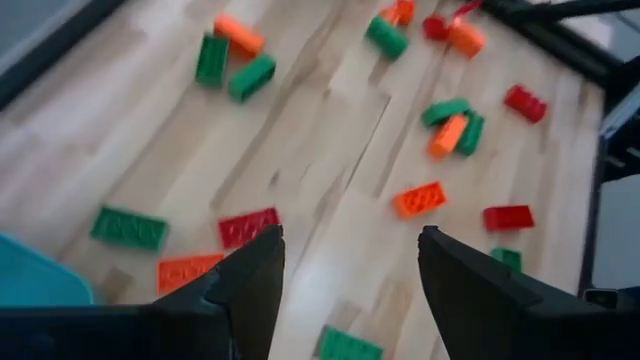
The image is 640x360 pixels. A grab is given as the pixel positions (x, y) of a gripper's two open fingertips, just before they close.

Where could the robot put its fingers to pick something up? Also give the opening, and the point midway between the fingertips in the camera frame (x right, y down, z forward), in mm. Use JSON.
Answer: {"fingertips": [[230, 71], [272, 97]], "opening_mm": 61, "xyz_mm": [-90, -126, 411]}

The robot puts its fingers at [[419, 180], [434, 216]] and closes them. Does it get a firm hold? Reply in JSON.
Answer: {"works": true}

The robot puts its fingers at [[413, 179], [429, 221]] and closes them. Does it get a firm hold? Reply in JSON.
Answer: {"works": true}

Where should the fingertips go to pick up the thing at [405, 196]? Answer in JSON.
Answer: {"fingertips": [[408, 183], [424, 221]]}

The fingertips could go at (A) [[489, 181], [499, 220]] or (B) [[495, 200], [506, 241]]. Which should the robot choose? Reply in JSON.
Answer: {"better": "B", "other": "finger_hits_object"}

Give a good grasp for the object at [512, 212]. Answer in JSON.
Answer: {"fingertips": [[499, 201], [507, 238]]}

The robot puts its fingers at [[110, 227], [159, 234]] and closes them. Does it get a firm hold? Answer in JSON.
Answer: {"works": false, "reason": "too_narrow"}

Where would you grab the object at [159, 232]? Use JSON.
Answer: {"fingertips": [[124, 257], [144, 207]]}

